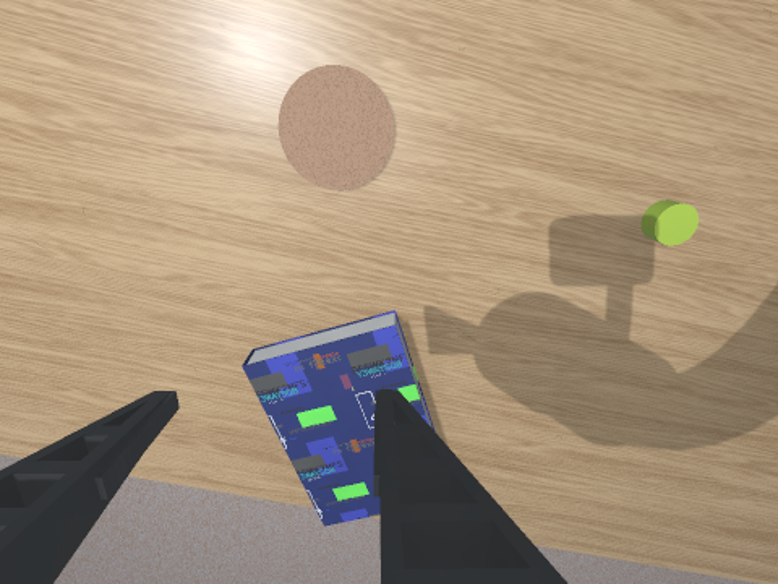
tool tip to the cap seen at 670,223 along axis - 8 inches
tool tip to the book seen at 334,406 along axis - 9 inches
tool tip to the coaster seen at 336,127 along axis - 9 inches
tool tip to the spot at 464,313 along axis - 9 inches
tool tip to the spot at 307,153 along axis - 9 inches
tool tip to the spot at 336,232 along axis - 9 inches
